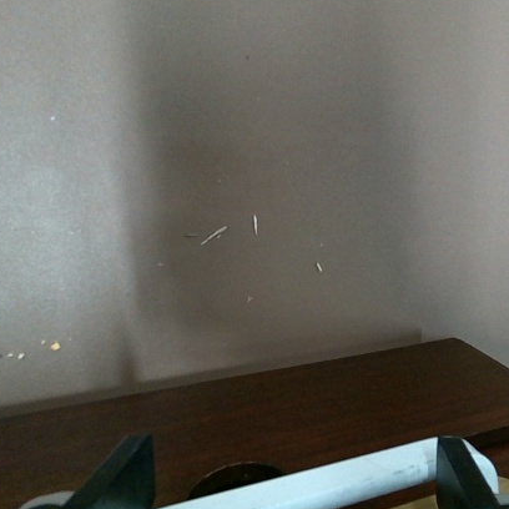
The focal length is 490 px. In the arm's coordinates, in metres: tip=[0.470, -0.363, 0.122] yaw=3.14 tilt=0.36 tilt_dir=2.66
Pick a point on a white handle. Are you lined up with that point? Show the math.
White handle: at (295, 505)
Spot straight below the gripper: (236, 323)
Error right in the picture ≈ -0.003 m
Error up in the picture ≈ -0.016 m
Picture right, in the arm's axes = (cos(yaw), sin(yaw)) = (cos(3.14), sin(3.14)) = (-1.000, 0.002)
Picture up, in the arm's axes = (-sin(yaw), cos(yaw)) = (-0.002, -1.000)
Move = error right × picture right + error up × picture up = -0.003 × (-1.000, 0.002) + (-0.016) × (-0.002, -1.000) = (0.003, 0.016) m
Goal = tip + move = (0.470, -0.363) + (0.003, 0.016) = (0.473, -0.347) m
Distance to move = √(0.003² + 0.016²) = 0.016 m
Lined up (within 0.02 m)? 0.016 < 0.02, so yes
